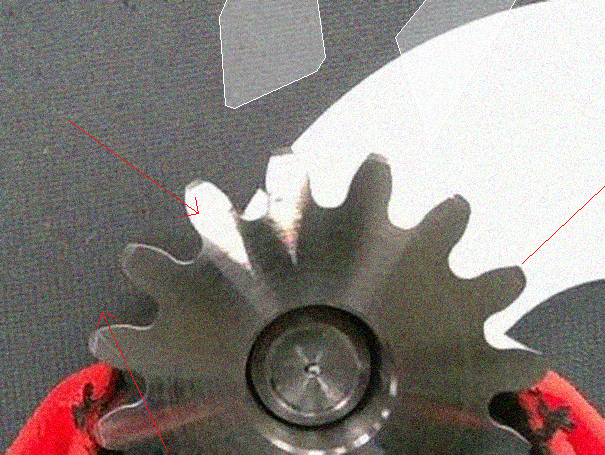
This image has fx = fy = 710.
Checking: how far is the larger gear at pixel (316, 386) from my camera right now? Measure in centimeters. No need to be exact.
The depth is 8 centimetres.
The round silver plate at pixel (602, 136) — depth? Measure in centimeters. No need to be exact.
Estimated at 11 centimetres.
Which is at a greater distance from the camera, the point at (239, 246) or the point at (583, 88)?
Farther: the point at (583, 88)
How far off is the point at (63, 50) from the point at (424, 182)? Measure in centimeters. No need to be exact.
My estimate is 6 centimetres.
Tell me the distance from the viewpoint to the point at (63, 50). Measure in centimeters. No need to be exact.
11 centimetres or so.
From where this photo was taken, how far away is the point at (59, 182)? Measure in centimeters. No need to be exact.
Looks like 11 centimetres.
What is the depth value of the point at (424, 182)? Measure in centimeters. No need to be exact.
11 centimetres, roughly.
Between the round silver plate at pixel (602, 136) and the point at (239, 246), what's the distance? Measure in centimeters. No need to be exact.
approx 7 centimetres
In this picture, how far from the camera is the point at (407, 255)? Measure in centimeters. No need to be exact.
Close to 8 centimetres.
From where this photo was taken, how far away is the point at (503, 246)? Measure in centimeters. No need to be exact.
I'd estimate 11 centimetres.
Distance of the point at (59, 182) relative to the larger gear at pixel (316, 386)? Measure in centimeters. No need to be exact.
~6 centimetres
